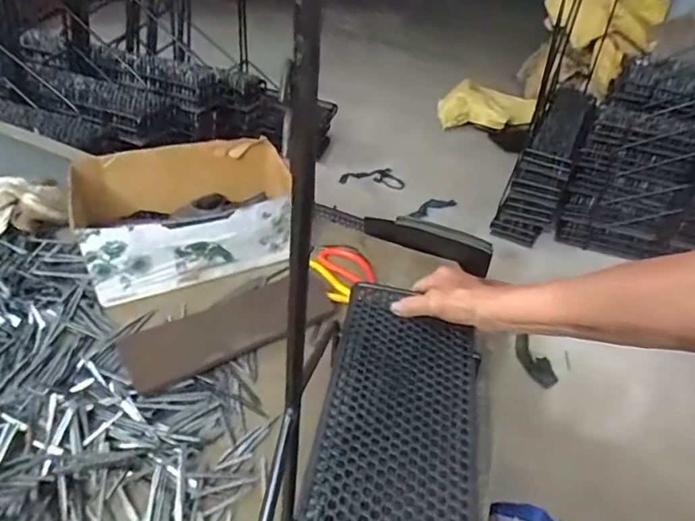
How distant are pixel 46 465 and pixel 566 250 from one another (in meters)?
1.649

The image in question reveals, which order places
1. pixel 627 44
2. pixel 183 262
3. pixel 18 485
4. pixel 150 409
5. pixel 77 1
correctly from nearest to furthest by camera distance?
pixel 18 485 < pixel 150 409 < pixel 183 262 < pixel 77 1 < pixel 627 44

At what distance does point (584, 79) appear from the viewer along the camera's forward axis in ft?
8.313

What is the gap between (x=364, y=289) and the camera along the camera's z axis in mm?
651

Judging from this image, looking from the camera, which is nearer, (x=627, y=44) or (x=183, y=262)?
(x=183, y=262)

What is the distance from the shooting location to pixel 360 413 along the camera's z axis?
0.507 meters

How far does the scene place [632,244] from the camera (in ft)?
5.589

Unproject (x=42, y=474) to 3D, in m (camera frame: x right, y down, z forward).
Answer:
(-0.272, 0.191, 0.478)

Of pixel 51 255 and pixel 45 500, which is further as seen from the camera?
pixel 51 255

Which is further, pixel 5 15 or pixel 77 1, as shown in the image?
pixel 77 1

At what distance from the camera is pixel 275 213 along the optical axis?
72.9cm

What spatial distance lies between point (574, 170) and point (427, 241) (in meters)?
1.045

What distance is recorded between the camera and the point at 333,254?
790 millimetres

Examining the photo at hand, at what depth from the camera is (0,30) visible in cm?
115.3

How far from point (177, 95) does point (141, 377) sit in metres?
0.974

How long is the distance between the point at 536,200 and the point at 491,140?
2.358 ft

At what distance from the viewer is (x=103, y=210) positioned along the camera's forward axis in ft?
2.630

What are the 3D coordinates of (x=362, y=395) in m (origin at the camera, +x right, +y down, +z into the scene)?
(0.015, 0.132, 0.525)

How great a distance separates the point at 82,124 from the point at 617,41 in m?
2.116

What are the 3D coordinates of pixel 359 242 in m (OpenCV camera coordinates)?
(0.019, -0.027, 0.822)

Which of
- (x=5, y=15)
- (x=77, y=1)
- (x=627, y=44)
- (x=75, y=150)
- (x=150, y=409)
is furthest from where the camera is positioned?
(x=627, y=44)

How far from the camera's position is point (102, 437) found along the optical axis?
1.688 ft

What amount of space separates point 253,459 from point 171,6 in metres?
1.576
